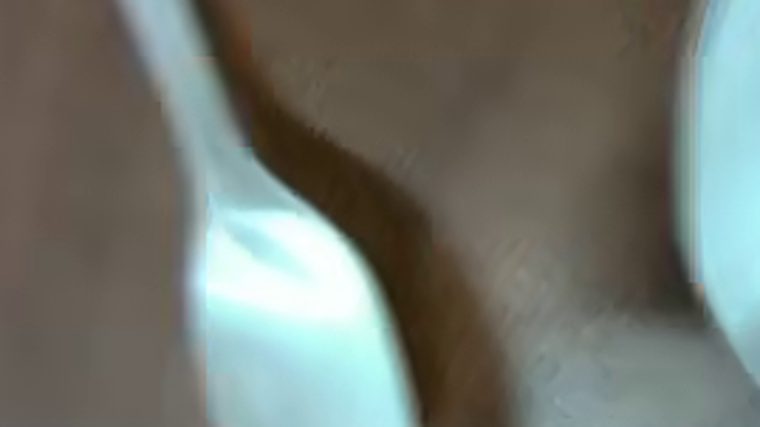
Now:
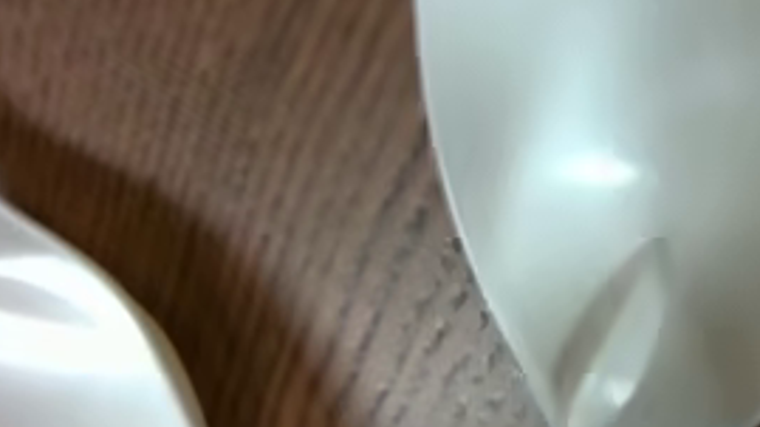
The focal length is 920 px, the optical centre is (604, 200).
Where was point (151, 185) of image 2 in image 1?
[380, 170]
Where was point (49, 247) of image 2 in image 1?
[297, 208]
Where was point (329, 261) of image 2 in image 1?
[514, 244]
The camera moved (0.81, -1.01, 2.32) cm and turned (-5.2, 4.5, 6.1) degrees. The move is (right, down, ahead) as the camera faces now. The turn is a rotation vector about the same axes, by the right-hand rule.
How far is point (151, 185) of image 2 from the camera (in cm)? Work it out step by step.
Same point in image 1: (380, 170)
Lens distortion: small
Corrected for the turn = (380, 170) rotated by (5.2, -4.5, -6.1) degrees = (294, 113)
Disparity in x = 294 - 151 = 143 px
Pixels from centre = 294 - 604 = -310 px
Depth = (focal length * move right - pixels from centre * move ahead) / disparity = (920 * 0.81 - (-310) * 2.32) / 143 = (745.2 - (-719.2)) / 143 = 1464.4 / 143 = 10.2 cm
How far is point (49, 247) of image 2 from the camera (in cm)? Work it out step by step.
Same point in image 1: (297, 208)
Lens distortion: small
Corrected for the turn = (297, 208) rotated by (5.2, -4.5, -6.1) degrees = (212, 161)
Disparity in x = 212 - 49 = 163 px
Pixels from centre = 212 - 604 = -392 px
Depth = (focal length * move right - pixels from centre * move ahead) / disparity = (920 * 0.81 - (-392) * 2.32) / 163 = (745.2 - (-909.44)) / 163 = 1654.64 / 163 = 10.2 cm
